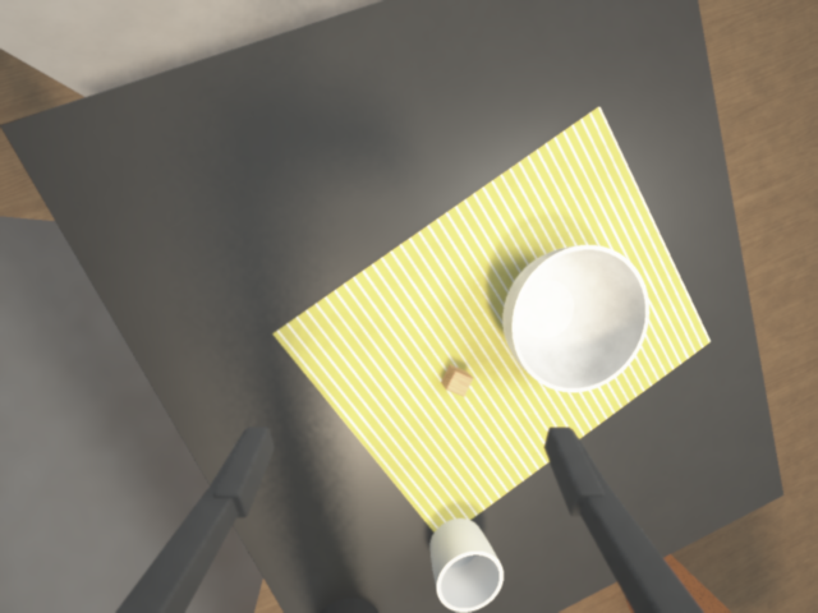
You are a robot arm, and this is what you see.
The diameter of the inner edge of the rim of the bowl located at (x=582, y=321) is 5.7 inches.
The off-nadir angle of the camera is 13 degrees.
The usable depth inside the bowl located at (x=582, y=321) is 2.7 inches.
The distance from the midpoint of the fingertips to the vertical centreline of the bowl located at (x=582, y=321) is 8.4 inches.
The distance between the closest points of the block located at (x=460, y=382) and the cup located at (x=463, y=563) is 6.8 inches.
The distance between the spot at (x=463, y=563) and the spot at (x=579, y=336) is 13.1 inches.
